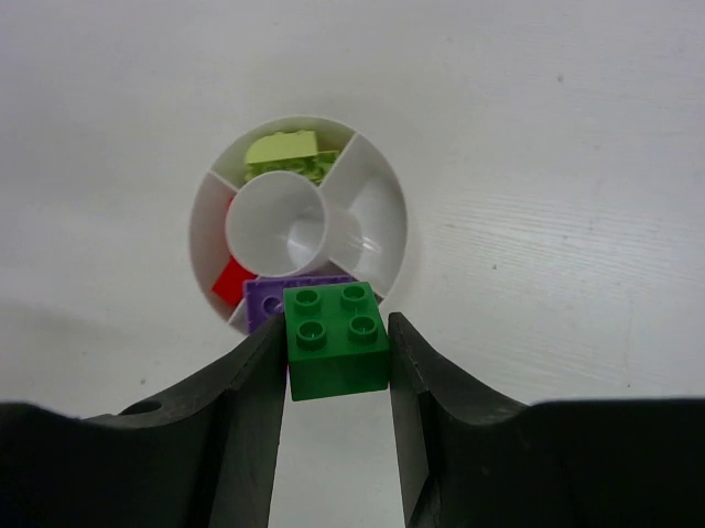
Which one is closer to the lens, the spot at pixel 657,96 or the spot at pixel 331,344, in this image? spot at pixel 331,344
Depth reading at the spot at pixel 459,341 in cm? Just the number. 33.5
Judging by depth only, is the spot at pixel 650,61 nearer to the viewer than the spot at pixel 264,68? Yes.
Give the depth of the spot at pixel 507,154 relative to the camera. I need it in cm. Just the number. 33.6
